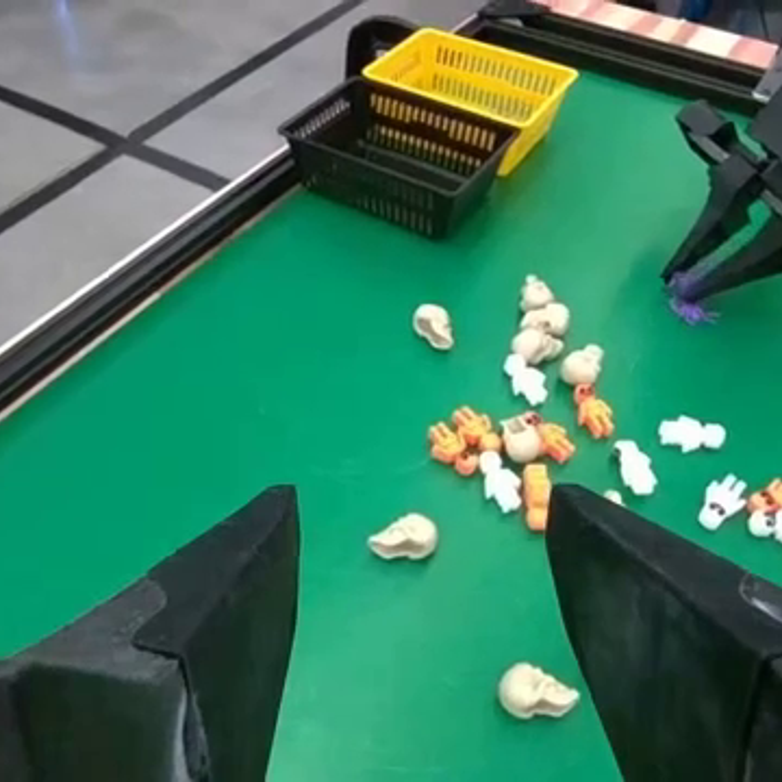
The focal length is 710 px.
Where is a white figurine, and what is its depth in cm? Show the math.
Pixel: (533, 696)
Edges: (502, 677), (563, 714)
Size in the image = sqrt((563 - 502)^2 + (714 - 677)^2) = 71 px
True size: about 3.0 cm
Depth = focal length * true size / size in the image = 710 * 3.0 / 71 = 30.0 cm
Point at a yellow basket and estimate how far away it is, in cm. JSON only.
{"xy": [505, 85], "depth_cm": 61.1}
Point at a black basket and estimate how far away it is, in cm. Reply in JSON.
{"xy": [392, 172], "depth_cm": 50.0}
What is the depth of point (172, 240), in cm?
49.7
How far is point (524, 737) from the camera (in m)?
0.306
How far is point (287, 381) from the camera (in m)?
0.433
